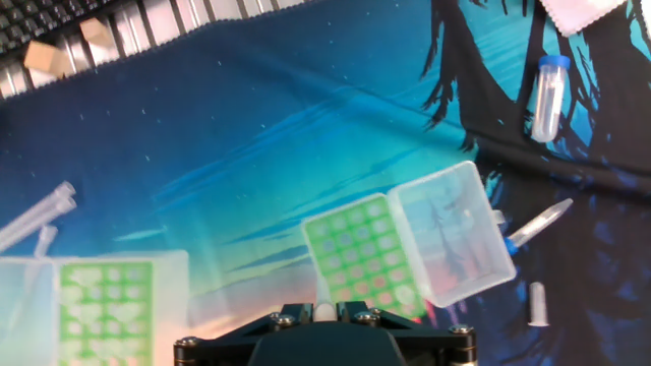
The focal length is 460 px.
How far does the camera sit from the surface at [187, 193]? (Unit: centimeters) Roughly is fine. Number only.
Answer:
57
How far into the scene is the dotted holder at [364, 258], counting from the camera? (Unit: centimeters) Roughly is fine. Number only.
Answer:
44
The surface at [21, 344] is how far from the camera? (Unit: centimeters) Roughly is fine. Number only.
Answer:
56
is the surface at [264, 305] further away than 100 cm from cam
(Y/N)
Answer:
N
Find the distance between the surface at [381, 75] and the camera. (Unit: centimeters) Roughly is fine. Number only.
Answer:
58
